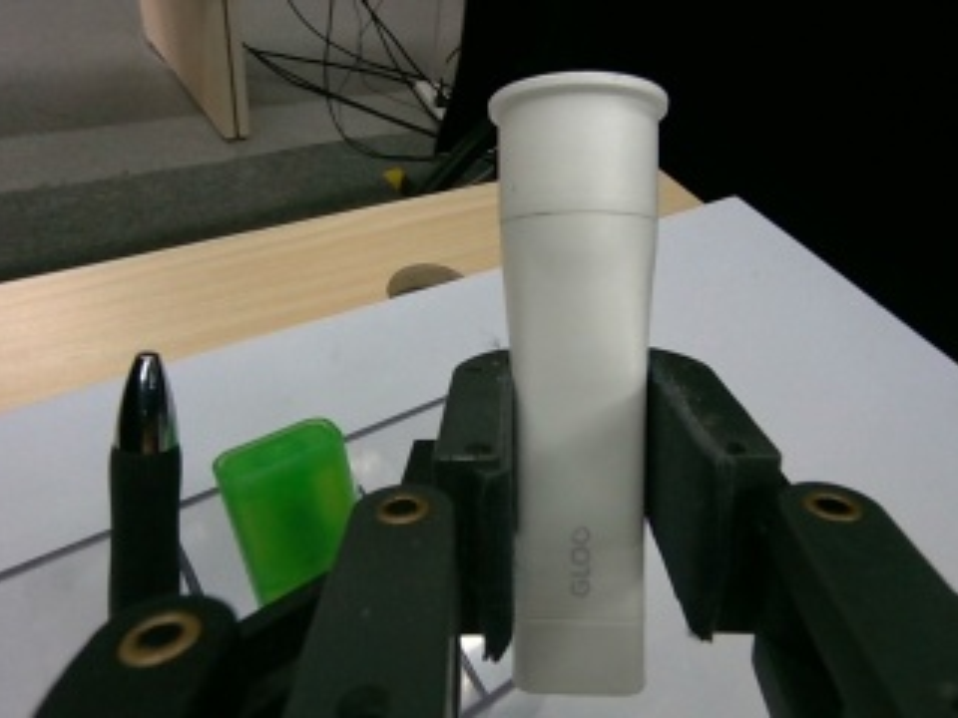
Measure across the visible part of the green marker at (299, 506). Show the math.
Actual size: about 2.4 cm
Edges: (235, 529), (354, 488)
Apparent size = sqrt((354 - 235)^2 + (529 - 488)^2) = 126 px
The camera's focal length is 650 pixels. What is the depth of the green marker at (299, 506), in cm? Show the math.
Depth = focal length * actual size / apparent size = 650 * 2.4 / 126 = 12.4 cm
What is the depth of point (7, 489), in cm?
22.2
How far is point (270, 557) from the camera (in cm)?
13.0
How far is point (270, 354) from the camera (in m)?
0.287
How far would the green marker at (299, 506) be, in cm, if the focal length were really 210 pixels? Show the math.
Depth = focal length * actual size / apparent size = 210 * 2.4 / 126 = 4.0 cm
